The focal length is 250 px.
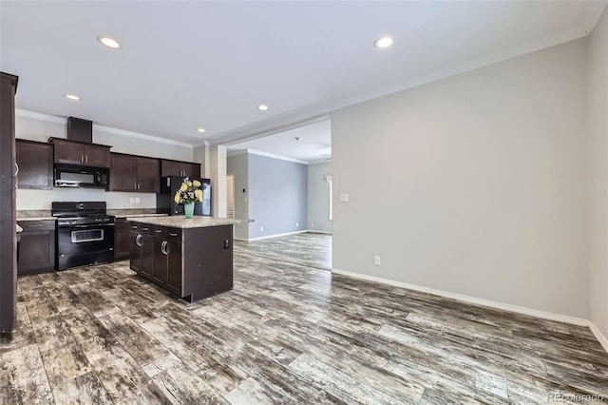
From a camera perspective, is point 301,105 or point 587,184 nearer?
point 587,184

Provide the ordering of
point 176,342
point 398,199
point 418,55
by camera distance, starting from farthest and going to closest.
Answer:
point 398,199 → point 418,55 → point 176,342

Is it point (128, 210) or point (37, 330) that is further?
point (128, 210)

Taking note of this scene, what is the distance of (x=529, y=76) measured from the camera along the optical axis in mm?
2543

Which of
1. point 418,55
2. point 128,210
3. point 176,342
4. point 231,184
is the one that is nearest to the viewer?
point 176,342

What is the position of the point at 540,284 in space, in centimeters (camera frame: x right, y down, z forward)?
(240, 84, 251)

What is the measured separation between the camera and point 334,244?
4.03m

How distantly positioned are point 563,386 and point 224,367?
2.23 m

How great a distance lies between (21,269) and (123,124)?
296 cm

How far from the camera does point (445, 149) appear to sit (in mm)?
3039

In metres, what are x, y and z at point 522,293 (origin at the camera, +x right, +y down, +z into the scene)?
(2.30, 0.96, 2.60)

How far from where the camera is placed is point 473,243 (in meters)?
2.85

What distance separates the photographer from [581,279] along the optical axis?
7.68ft

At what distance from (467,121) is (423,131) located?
48 centimetres

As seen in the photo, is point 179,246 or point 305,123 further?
point 305,123

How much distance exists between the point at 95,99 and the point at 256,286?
376 centimetres

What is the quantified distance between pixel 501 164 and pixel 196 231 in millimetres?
3512

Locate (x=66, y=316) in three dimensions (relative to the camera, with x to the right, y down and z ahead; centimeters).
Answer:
(-241, 115, 249)

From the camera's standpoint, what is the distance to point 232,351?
1.93 metres

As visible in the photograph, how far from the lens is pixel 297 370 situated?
5.63ft

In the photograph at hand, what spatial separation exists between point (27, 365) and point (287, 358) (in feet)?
6.03

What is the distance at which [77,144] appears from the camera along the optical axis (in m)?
4.48

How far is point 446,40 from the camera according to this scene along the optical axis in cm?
244
